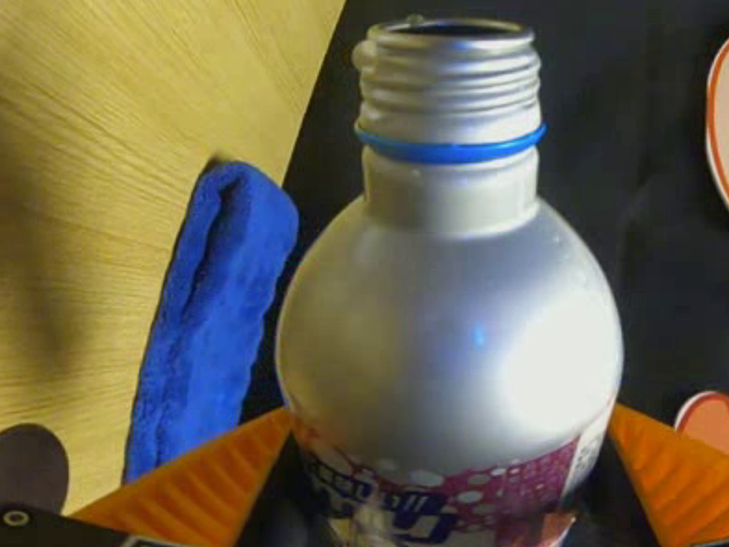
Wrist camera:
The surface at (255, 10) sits 36.0 centimetres from the camera.
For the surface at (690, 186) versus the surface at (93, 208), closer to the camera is the surface at (93, 208).
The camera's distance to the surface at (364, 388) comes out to 9.2 centimetres.
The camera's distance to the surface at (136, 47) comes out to 25.0 centimetres.
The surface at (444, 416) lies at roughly 8.9 centimetres from the camera.
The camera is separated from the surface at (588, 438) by 10.2 centimetres.
